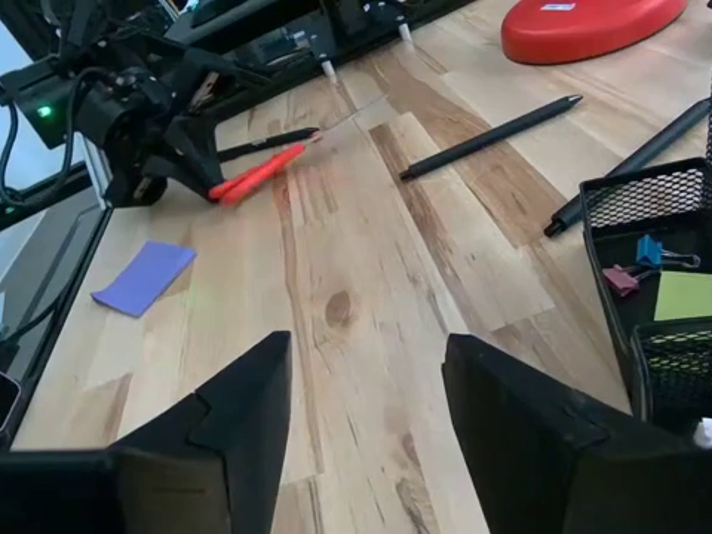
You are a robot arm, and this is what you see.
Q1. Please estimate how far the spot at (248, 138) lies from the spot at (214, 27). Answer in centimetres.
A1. around 42.8 cm

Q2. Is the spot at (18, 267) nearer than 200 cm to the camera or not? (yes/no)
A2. no

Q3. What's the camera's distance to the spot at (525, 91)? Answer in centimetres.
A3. around 41.1 cm

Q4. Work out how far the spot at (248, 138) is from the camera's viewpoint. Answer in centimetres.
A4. around 57.4 cm

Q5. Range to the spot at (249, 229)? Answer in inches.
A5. around 16.4 in

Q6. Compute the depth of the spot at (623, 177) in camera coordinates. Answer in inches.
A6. around 9.5 in

